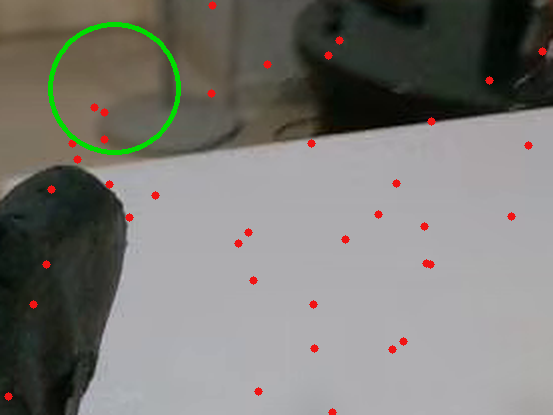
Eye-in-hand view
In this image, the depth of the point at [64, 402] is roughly 3.3 inches.
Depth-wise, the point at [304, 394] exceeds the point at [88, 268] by 9.8 inches.
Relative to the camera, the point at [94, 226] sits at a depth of 3.6 inches.
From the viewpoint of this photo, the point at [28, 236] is 3.1 inches away.
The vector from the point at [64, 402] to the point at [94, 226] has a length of 0.7 inches.
